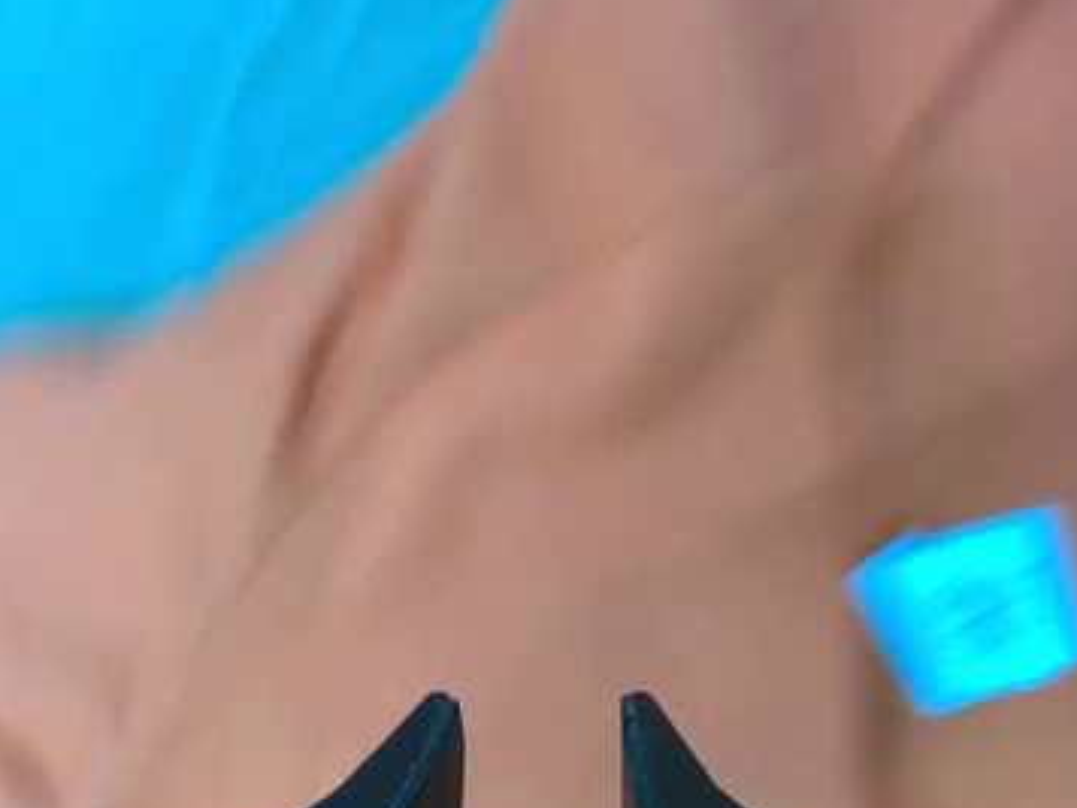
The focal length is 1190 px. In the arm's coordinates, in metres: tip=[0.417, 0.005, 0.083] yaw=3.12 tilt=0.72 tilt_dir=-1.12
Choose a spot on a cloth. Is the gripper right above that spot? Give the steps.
Cloth: pixel (772, 267)
Going straight down, the gripper lands at: (691, 587)
Offset right in the image ≈ 0.013 m
Offset up in the image ≈ 0.055 m
Image right, in the arm's axes = (cos(yaw), sin(yaw)) = (cos(3.12), sin(3.12)) = (-1.000, 0.022)
Image up, in the arm's axes = (-sin(yaw), cos(yaw)) = (-0.022, -1.000)
Move = offset right × image right + offset up × image up = 0.013 × (-1.000, 0.022) + 0.055 × (-0.022, -1.000) = (-0.014, -0.055) m
Target = tip + move = (0.417, 0.005) + (-0.014, -0.055) = (0.403, -0.050) m
Length of the move = √((-0.014)² + (-0.055)²) = 0.057 m
Lined up (within 0.02 m)? 0.057 ≥ 0.02, so no
